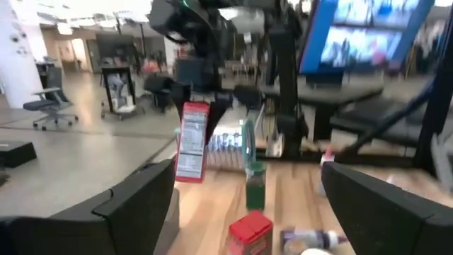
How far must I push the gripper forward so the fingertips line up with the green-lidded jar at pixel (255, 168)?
13.9 inches.
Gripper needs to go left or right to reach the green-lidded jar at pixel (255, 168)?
Right.
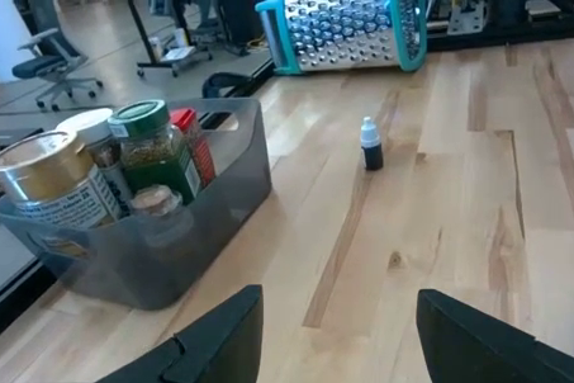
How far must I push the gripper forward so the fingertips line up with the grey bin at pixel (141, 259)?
5.7 inches.
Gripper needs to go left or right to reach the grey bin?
Left.
